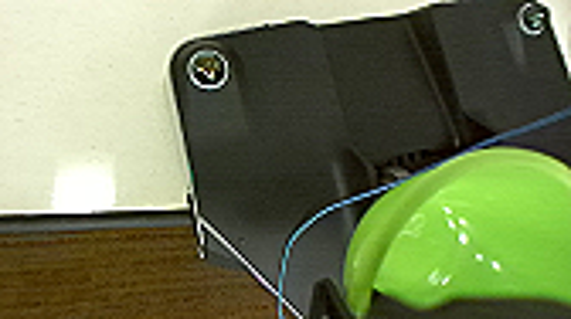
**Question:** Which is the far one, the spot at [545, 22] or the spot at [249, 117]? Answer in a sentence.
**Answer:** Of the spot at [545, 22] and the spot at [249, 117], the one with the larger depth is the spot at [545, 22].

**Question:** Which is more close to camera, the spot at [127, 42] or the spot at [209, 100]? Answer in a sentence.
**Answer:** Of the spot at [127, 42] and the spot at [209, 100], the one in front from the camera's view is the spot at [209, 100].

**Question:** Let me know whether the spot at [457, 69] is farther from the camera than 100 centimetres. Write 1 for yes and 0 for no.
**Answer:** 0

